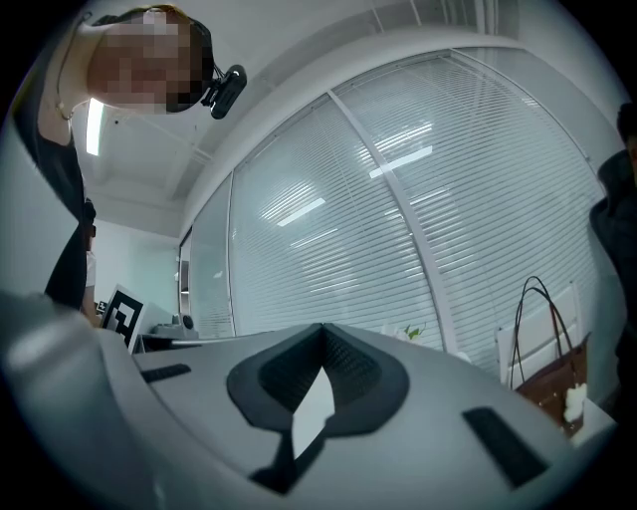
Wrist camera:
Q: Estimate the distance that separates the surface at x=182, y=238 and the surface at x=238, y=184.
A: Roughly 163.4 centimeters
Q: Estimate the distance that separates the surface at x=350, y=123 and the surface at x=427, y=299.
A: Roughly 87.3 centimeters
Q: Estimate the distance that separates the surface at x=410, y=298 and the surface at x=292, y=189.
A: Roughly 72.9 centimeters
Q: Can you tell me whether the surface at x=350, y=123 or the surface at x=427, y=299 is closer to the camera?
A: The surface at x=427, y=299
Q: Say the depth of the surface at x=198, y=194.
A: Roughly 169.8 centimeters
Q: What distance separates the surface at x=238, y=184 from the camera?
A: Roughly 109.4 centimeters
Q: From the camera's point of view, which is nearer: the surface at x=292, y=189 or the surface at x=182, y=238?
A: The surface at x=292, y=189
